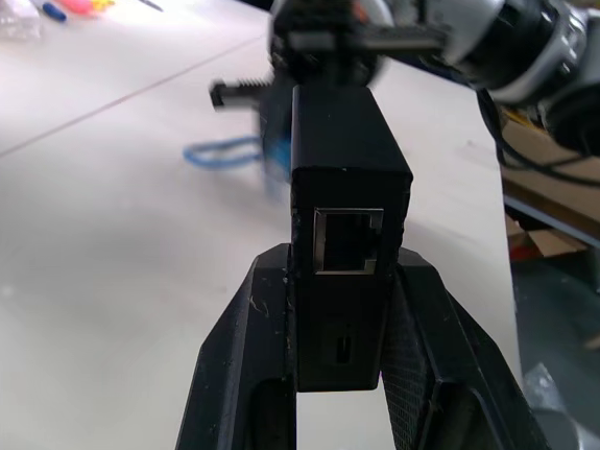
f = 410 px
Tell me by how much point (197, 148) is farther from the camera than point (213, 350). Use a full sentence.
The depth of point (197, 148) exceeds that of point (213, 350) by 26.0 cm.
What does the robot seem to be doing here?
It seems to be gripping a small device with a socket in its end, perhaps so a second robot arm can work with it.
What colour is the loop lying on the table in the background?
The loop is blue.
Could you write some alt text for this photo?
A robot gripper holds up a box-shaped device with a square port over a white table, with another robot arm blurred behind it.
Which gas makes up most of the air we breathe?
Nitrogen
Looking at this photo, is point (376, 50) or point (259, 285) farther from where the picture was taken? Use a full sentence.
Comparing point (376, 50) with point (259, 285), the object at greater depth is point (376, 50).
